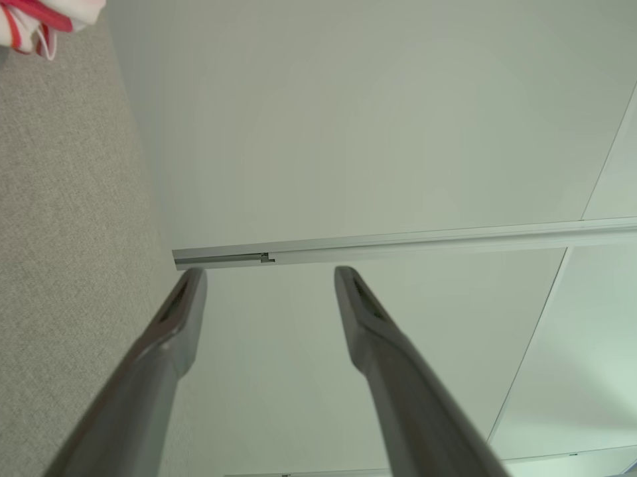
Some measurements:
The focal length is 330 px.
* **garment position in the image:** (x=6, y=20)
